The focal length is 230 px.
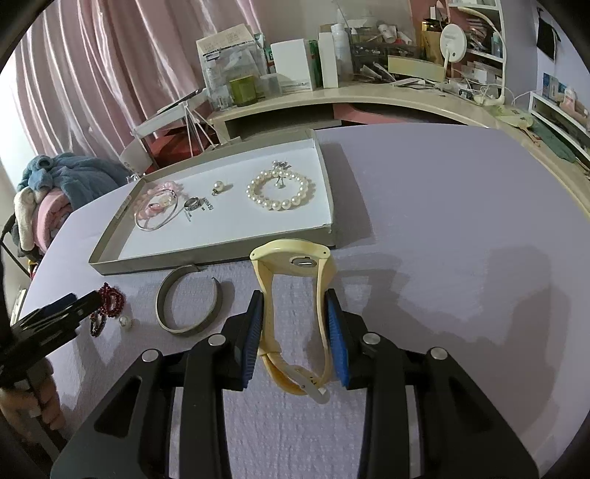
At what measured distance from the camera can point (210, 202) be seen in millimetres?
260

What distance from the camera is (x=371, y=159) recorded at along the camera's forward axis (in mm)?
259

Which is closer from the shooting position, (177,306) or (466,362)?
(466,362)

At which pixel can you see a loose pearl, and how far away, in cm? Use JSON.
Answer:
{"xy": [126, 321], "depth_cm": 16.0}

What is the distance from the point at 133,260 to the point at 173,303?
69 millimetres

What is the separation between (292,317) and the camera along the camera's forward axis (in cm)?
15.0

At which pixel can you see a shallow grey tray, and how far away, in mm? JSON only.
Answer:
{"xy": [207, 258], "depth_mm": 186}

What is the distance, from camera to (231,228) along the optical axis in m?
0.221

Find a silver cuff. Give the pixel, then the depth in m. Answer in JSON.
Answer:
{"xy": [188, 302], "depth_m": 0.172}

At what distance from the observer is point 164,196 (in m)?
0.283

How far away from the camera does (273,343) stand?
10.9 cm

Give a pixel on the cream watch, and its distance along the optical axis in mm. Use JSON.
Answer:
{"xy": [291, 295], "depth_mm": 161}

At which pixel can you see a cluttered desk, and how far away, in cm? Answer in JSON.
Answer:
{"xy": [369, 96], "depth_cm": 51.4}

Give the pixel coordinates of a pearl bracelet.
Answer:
[281,189]

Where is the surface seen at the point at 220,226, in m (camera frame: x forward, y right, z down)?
(0.227, -0.077, -0.014)

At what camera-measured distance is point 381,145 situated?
280 millimetres

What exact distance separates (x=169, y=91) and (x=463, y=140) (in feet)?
3.654

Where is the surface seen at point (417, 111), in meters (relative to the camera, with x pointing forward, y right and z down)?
(0.495, 0.344, -0.361)

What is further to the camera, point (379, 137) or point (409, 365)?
point (379, 137)

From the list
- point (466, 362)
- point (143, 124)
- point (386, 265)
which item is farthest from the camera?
point (143, 124)

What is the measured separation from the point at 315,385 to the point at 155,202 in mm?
320

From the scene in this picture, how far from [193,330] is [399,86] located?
0.832 metres

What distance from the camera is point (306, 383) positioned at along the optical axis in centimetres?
9.4
